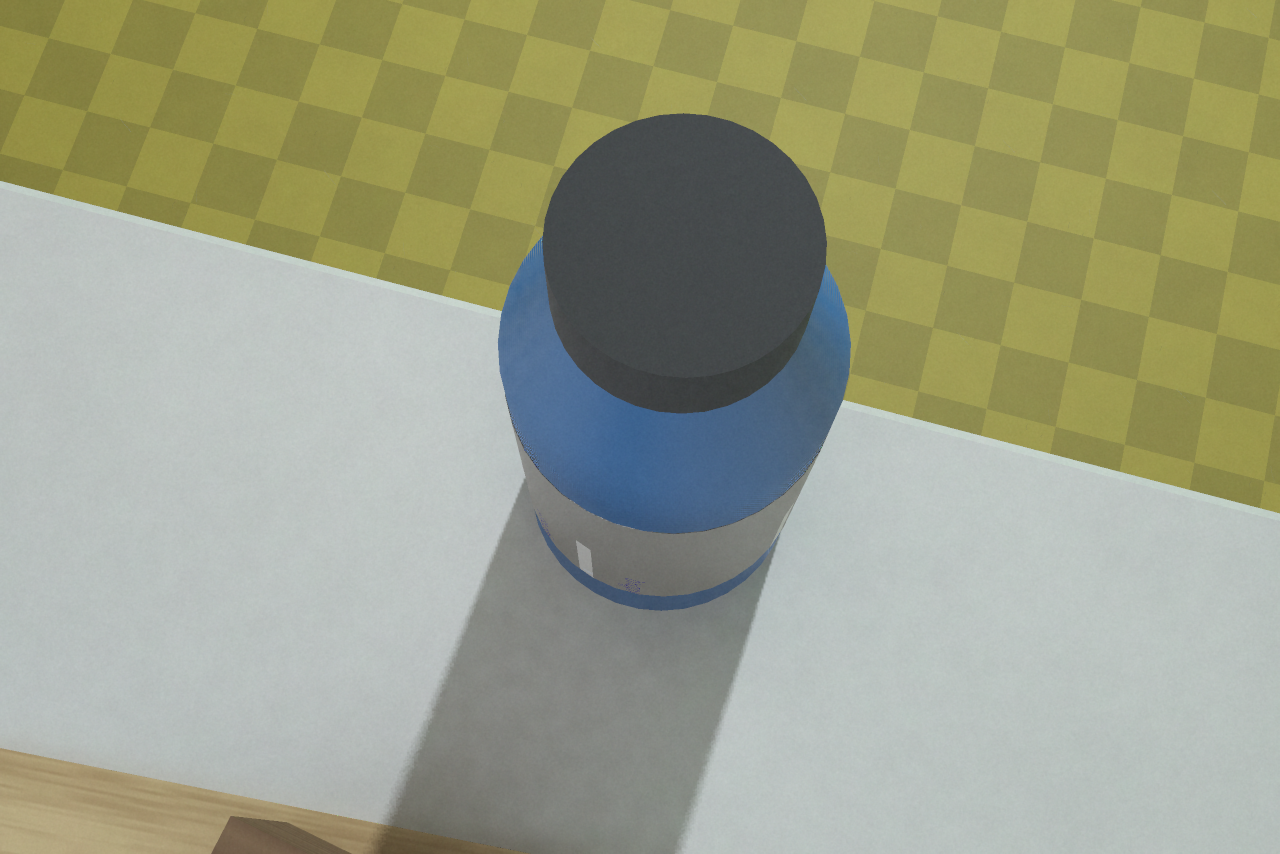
Question: What's the z-distance of the bottle at [673, 358] from the camera? Roughly is fine.
Answer: 6 inches

Question: Checking: how far is the spot at pixel [985, 138] from the bottle at [673, 358]? Roughly is fine.
Answer: 38 inches

Question: I'm trying to figure out if the spot at pixel [985, 138] or the spot at pixel [600, 313] is closer to the camera. Which?
Answer: The spot at pixel [600, 313]

Question: Distance from camera to the spot at pixel [1125, 196] minus distance to the spot at pixel [603, 429]: what is it? Roughly is fine.
Answer: 35 inches

Question: Depth of the spot at pixel [736, 291] from the viewer? Roughly is fine.
Answer: 6 inches

Question: What distance separates the spot at pixel [788, 489] from the camera? Roughly is fine.
Answer: 8 inches

Question: What's the camera depth reading for the spot at pixel [752, 334]? Roughly is fine.
Answer: 6 inches

